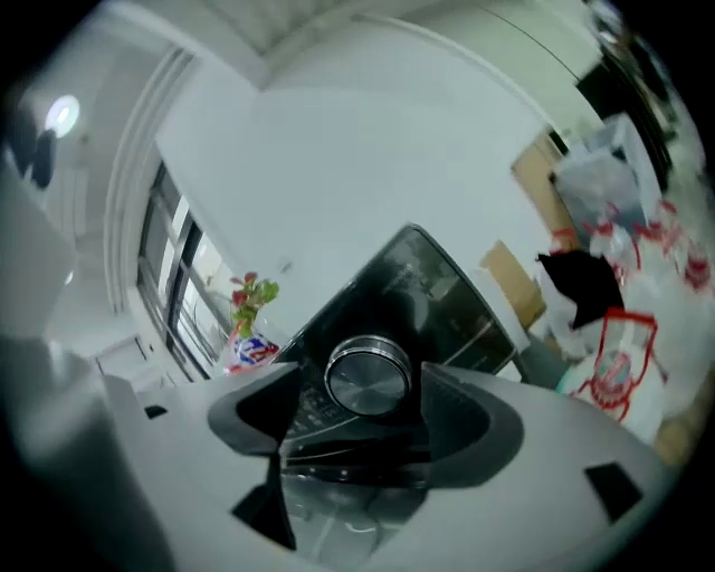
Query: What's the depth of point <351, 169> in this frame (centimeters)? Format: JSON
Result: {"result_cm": 80.8}
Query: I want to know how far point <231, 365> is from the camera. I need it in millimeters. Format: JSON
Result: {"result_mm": 298}
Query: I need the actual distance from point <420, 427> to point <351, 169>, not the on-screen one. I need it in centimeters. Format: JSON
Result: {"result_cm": 101.4}
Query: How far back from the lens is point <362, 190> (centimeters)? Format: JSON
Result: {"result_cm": 82.5}
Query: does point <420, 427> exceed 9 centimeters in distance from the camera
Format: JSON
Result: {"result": true}
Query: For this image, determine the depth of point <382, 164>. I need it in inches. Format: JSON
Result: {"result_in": 30.5}
